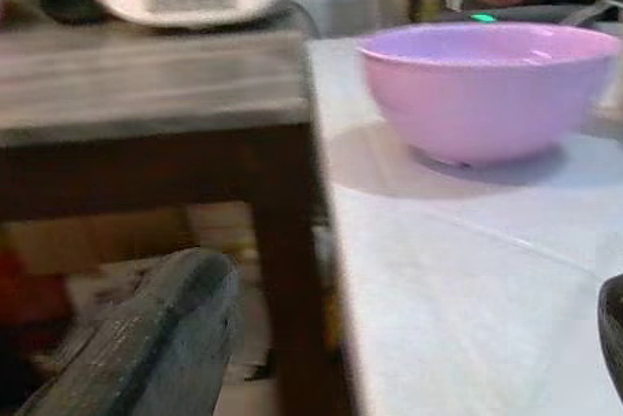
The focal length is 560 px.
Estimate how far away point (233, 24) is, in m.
0.79
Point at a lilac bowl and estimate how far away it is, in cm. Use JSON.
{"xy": [489, 88], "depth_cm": 25.7}
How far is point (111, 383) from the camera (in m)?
0.06
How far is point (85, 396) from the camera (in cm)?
6.0
